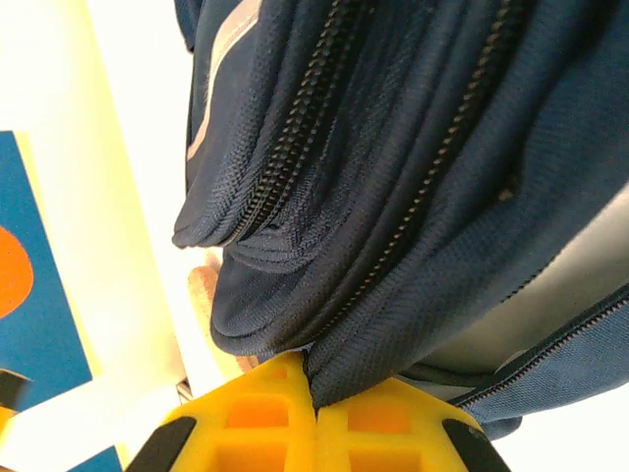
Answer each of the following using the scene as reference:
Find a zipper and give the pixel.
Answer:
[296,147]

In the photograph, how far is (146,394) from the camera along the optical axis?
27.20 inches

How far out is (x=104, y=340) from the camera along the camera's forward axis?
64.3cm

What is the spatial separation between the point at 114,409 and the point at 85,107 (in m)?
0.51

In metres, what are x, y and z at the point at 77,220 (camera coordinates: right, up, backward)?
(-0.377, 0.024, -0.613)

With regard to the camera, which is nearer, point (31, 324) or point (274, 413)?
point (274, 413)

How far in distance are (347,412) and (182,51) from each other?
413 mm

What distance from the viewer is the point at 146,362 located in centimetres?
68.8

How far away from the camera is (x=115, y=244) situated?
0.65m

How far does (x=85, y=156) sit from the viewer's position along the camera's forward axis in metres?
0.62

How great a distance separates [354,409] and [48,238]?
66.6cm

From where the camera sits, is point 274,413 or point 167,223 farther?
point 167,223

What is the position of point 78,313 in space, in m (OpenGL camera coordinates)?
(-0.377, -0.124, -0.616)

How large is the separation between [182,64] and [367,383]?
1.352 feet

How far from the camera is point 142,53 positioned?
463 millimetres

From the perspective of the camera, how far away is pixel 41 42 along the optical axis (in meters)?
0.58

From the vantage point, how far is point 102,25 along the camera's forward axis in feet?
1.78
